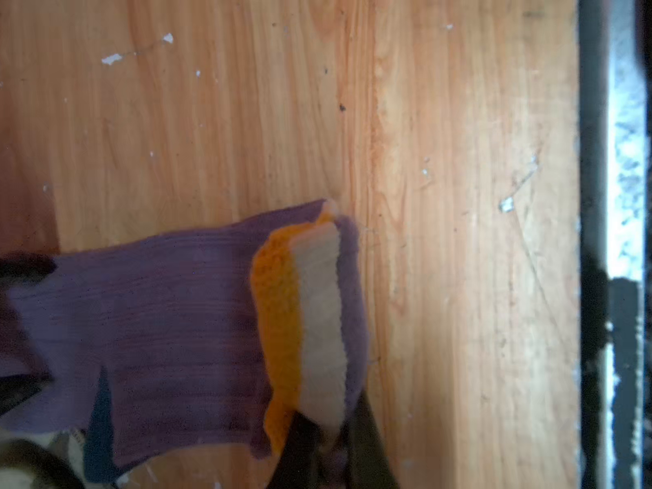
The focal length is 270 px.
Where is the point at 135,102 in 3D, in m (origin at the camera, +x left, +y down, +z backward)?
(0.087, -0.061, -0.124)

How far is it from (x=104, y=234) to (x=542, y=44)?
0.19 m

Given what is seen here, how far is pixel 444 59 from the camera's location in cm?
8.8

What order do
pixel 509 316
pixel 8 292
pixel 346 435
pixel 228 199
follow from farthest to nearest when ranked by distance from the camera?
pixel 8 292 > pixel 228 199 > pixel 509 316 > pixel 346 435

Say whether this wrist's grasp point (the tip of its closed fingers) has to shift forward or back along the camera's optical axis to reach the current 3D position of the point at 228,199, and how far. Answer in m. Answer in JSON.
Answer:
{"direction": "forward", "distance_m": 0.019}

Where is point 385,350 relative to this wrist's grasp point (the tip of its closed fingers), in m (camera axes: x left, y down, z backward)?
(-0.022, -0.012, -0.006)

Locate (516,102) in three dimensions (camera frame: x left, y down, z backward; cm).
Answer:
(-5.9, -4.1, -8.4)

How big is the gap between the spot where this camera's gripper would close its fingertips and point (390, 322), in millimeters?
32

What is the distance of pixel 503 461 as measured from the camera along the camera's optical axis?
9.4cm

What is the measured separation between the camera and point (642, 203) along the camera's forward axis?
80 millimetres

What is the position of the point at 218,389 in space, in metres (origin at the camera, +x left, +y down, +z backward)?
(0.047, 0.058, -0.120)

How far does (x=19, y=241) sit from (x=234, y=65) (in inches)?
6.12

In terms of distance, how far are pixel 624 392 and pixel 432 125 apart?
0.10 m

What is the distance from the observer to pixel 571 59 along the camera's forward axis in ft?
0.26

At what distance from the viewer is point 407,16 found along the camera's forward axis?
0.09m

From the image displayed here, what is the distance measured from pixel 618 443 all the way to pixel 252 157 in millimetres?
154

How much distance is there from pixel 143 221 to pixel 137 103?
50 mm

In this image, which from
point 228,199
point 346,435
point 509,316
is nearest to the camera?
point 346,435

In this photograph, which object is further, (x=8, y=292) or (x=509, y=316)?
(x=8, y=292)

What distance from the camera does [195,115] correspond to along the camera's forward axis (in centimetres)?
11.6

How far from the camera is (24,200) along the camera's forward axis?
0.15m

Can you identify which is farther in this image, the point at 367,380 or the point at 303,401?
the point at 367,380

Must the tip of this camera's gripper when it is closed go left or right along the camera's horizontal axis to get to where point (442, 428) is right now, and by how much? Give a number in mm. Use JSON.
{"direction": "right", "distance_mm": 41}

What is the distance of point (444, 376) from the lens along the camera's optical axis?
97 mm

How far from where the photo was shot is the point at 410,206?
95 mm

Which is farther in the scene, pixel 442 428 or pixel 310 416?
pixel 442 428
